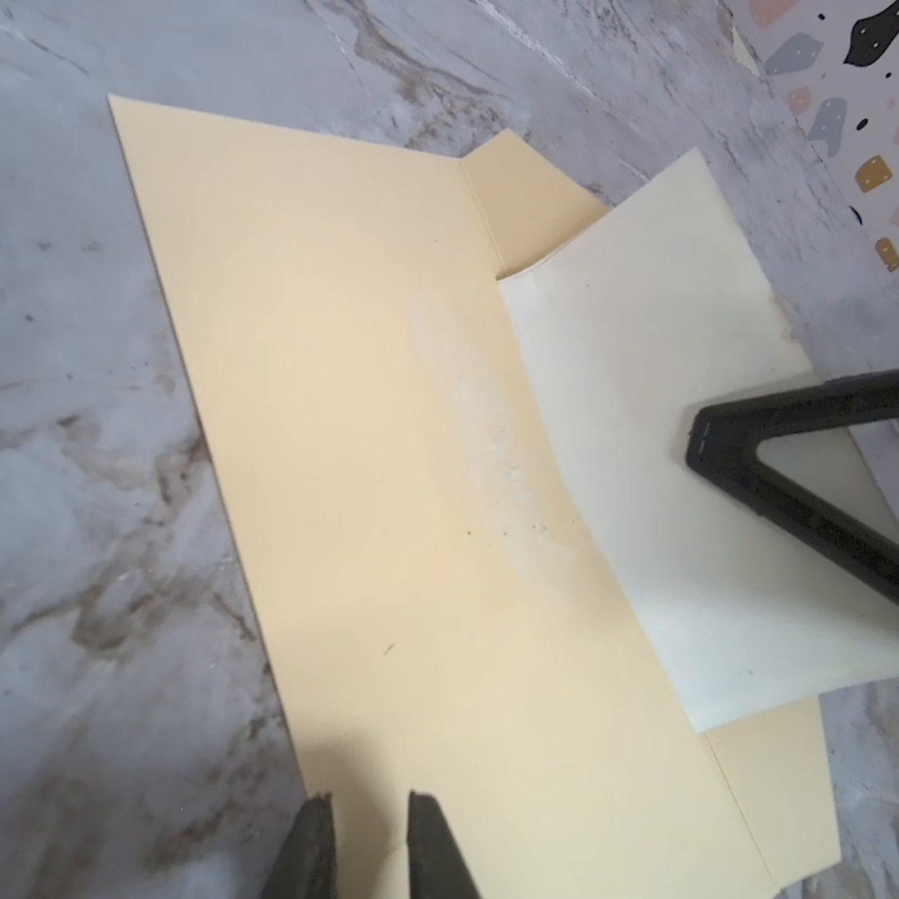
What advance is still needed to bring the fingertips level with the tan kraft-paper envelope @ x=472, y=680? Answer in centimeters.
Something like 3.3 cm.
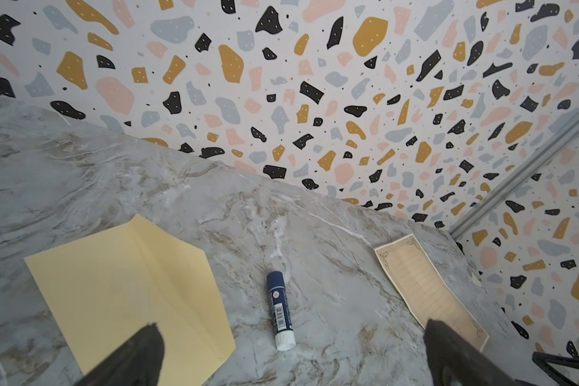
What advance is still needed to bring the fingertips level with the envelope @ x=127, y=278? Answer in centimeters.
Something like 18.7 cm.
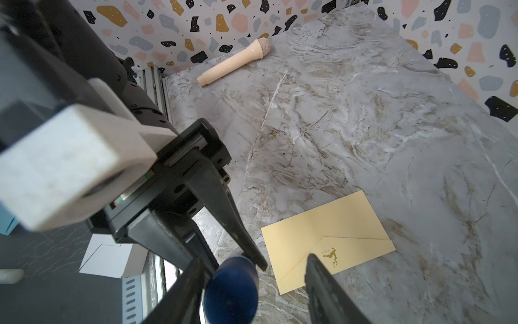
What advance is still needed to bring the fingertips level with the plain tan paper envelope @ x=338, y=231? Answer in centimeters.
Something like 18.9 cm.
